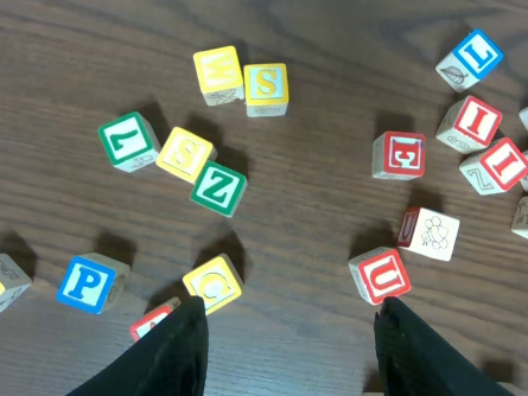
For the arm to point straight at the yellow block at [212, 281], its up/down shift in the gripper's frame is 9.8 cm down.
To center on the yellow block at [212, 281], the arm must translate left.
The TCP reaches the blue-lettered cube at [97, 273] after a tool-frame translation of 12.3 cm left, 9.0 cm down and 12.6 cm forward.
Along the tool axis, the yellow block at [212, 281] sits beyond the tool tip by 12.8 cm.
